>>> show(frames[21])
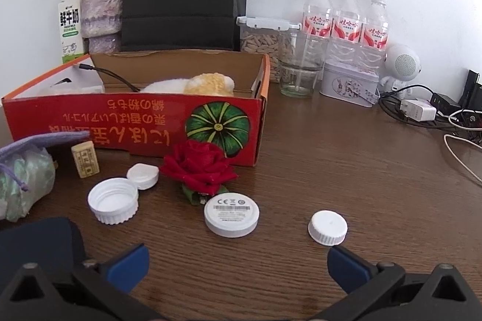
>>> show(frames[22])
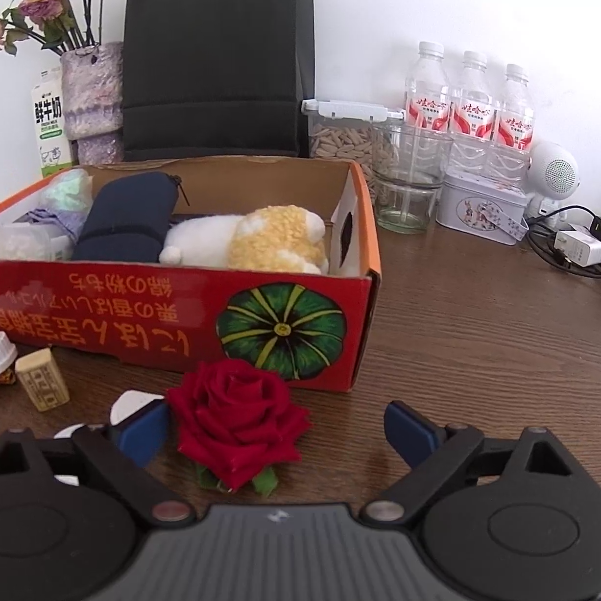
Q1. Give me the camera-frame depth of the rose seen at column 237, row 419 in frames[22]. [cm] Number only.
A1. 12.5

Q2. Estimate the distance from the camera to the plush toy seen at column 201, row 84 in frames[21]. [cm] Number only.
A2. 29.2

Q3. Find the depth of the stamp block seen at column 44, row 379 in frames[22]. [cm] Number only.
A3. 16.2

